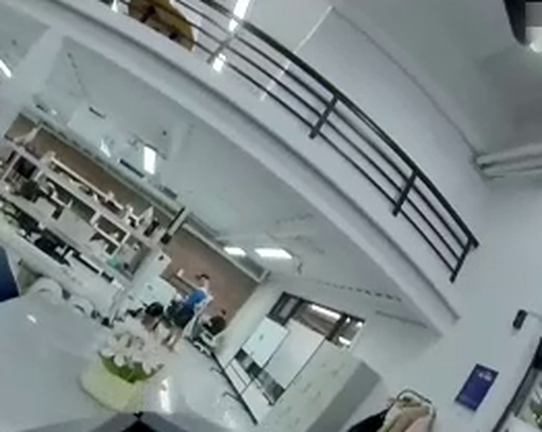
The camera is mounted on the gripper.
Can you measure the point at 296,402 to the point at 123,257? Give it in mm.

Roughly 3154 millimeters.

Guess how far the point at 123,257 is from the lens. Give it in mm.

Roughly 2837 millimeters.

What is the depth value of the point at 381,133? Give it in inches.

Roughly 150.3 inches.

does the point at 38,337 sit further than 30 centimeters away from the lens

Yes.

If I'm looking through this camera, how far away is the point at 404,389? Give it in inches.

Roughly 141.5 inches.

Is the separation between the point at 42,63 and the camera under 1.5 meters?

No.

